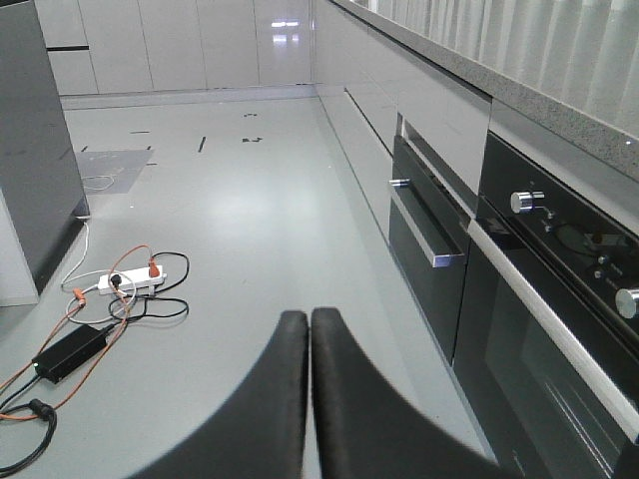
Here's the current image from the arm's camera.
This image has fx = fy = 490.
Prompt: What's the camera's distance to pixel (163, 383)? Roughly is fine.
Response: Somewhere near 131 cm.

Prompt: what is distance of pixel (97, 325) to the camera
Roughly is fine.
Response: Looks like 152 cm.

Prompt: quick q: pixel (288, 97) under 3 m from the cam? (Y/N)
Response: N

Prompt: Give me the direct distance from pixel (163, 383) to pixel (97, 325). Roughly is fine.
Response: Close to 36 cm.

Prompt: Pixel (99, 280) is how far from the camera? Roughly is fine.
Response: I'd say 171 cm.

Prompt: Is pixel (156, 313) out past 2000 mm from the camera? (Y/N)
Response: N

